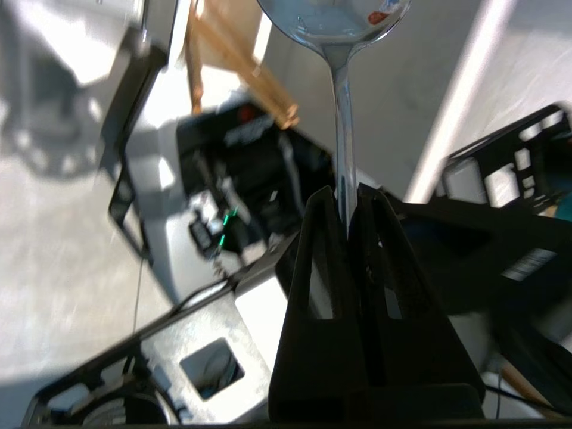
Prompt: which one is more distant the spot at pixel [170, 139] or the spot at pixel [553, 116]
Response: The spot at pixel [170, 139]

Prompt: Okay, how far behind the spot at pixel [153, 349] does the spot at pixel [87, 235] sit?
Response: 556mm

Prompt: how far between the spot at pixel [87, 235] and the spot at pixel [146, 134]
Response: 419mm

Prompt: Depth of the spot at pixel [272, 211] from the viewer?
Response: 896mm

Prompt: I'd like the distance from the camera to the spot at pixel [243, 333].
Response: 426mm

